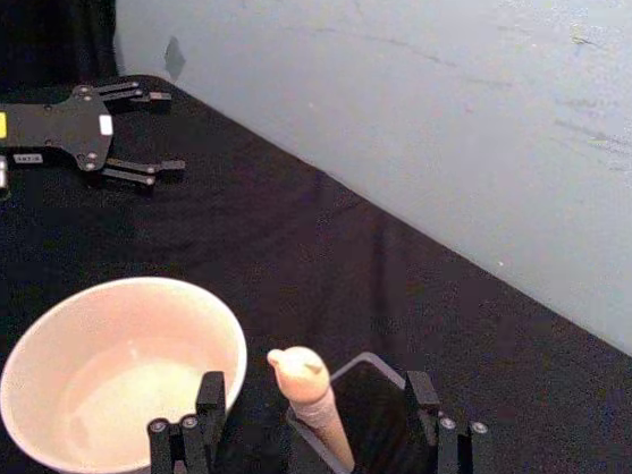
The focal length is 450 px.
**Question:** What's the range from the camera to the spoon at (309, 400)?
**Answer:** 6.1 inches.

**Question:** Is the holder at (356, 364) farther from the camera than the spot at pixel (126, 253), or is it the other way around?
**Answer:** The spot at pixel (126, 253).

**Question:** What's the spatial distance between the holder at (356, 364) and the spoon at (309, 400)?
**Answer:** 1.9 inches.

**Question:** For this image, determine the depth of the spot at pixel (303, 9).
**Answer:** 20.5 inches.

